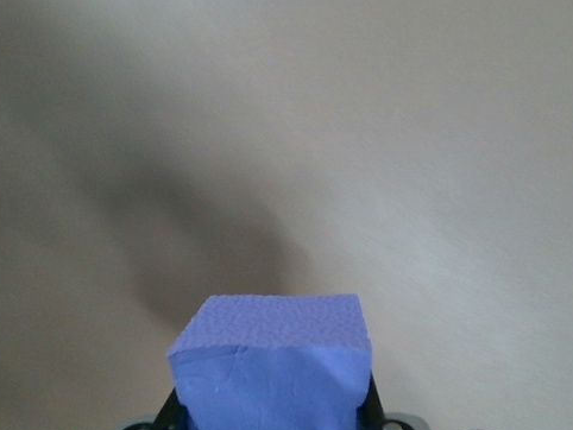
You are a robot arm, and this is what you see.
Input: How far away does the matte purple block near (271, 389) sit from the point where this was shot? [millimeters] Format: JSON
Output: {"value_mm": 126}
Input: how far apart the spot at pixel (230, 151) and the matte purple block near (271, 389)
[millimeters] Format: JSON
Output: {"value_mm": 162}
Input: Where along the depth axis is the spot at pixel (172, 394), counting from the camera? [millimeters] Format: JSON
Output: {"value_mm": 138}
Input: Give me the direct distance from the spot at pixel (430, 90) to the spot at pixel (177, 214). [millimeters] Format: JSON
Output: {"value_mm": 159}
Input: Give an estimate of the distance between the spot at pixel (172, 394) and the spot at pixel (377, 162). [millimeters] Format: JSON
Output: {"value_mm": 169}
